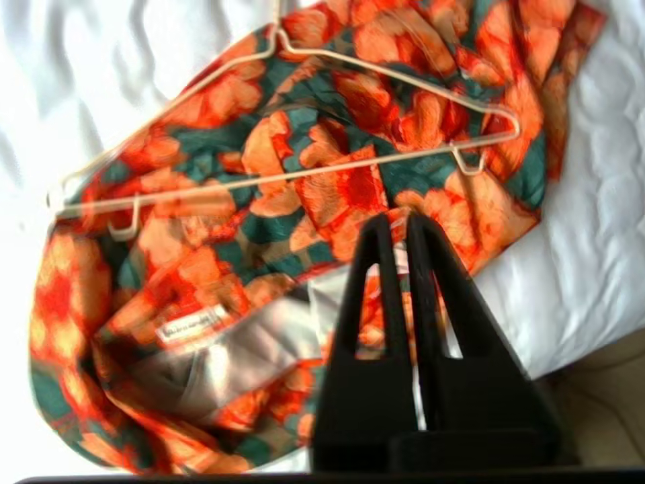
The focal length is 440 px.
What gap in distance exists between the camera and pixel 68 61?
0.360 meters

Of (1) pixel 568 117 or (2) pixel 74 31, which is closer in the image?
(2) pixel 74 31

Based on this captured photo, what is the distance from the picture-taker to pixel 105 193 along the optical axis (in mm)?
360

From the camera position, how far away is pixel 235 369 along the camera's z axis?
0.388m

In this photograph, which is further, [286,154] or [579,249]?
[579,249]

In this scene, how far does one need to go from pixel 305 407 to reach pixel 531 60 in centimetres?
38.3

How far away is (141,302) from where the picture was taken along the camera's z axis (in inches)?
13.65

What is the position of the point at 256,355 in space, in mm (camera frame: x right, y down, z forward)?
(-59, 102, 395)

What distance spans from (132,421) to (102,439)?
0.080 ft

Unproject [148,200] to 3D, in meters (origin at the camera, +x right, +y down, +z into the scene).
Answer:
(-0.139, -0.033, 0.363)

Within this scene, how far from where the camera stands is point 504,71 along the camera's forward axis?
0.387m

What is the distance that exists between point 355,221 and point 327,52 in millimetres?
145

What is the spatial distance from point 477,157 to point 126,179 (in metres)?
0.300

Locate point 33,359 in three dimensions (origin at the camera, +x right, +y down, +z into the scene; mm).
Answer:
(-226, 93, 360)

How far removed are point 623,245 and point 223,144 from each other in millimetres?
438

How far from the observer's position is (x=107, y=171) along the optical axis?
35.9cm

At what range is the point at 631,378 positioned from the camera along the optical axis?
1253 mm

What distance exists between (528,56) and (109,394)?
455mm

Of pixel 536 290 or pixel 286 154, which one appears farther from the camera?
pixel 536 290

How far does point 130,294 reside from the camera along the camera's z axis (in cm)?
36.0

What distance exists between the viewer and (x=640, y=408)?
1.258 metres
